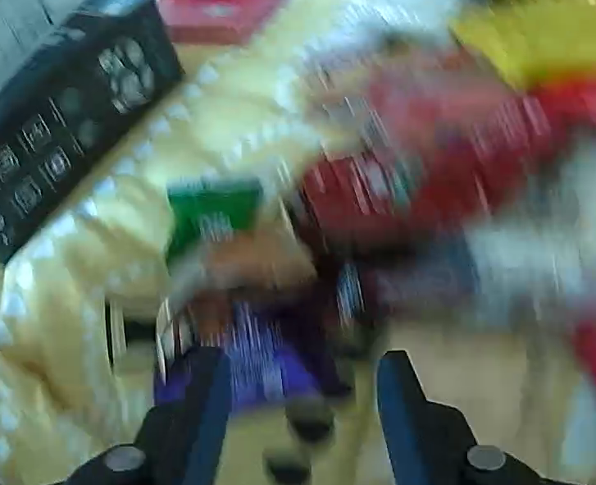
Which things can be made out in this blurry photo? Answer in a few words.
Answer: Dark box, colourful packets, yellowish cloth, gripper fingers
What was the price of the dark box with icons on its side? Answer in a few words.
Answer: Can't tell from the photo
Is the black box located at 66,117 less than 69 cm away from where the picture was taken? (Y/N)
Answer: Y.
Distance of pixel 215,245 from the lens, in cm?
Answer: 21.4 cm.
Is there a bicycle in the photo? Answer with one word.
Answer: No
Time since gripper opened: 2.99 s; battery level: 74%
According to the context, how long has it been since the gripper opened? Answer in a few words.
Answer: 2.99 s
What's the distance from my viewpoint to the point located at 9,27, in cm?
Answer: 25.2 cm.
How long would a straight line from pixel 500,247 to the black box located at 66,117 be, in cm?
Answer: 25.3 cm.
